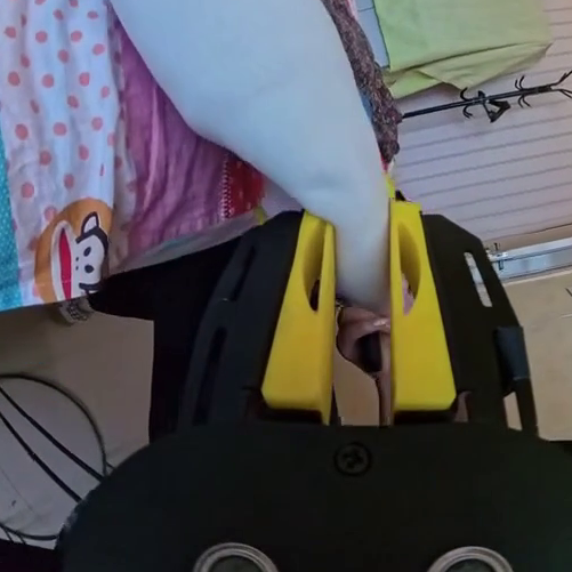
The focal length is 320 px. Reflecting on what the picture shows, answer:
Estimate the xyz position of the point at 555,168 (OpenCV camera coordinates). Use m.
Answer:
(1.837, -0.737, 1.587)

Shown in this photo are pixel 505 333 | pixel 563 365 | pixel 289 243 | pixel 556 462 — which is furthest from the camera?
pixel 563 365

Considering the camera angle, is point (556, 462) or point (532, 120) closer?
point (556, 462)

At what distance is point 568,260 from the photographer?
131.2 cm

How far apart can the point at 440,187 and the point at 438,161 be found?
0.187 metres

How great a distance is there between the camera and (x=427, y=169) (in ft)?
6.452

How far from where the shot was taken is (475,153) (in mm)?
1786

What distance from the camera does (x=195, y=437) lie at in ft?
0.202

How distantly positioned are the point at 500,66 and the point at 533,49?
0.264m

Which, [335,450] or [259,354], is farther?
[259,354]

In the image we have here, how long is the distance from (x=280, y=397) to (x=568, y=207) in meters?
2.576

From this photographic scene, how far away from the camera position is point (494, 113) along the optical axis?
154.6 centimetres

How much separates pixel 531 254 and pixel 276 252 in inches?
72.91

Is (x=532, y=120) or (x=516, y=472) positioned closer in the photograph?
(x=516, y=472)

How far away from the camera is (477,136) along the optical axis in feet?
5.679

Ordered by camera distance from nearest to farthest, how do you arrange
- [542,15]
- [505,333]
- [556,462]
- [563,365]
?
[556,462] → [505,333] → [563,365] → [542,15]

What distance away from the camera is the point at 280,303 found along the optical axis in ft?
0.287

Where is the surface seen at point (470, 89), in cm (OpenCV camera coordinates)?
(118.1, -126.4, 159.6)

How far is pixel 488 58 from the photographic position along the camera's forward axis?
134.4 centimetres

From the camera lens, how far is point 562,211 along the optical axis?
167.9cm

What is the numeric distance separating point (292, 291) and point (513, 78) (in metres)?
2.408

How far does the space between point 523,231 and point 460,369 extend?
2.439m

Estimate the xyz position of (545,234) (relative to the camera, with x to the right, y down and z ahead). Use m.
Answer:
(1.784, -0.277, 1.744)
